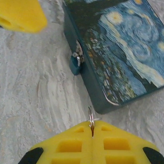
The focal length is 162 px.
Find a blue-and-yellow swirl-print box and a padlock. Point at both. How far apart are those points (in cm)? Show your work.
Blue-and-yellow swirl-print box: pixel (132, 39), depth ~ 21.5 cm
Padlock: pixel (76, 60), depth ~ 23.8 cm
Gap across the image ~ 8.2 cm
Depth gap = 23.8 - 21.5 = 2.3 cm
Distance = sqrt(gap across the image**2 + depth gap**2) = sqrt(8.2**2 + 2.3**2) = 8.5 cm
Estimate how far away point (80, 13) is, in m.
0.220
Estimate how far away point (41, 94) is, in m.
0.241
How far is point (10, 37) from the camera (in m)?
0.273
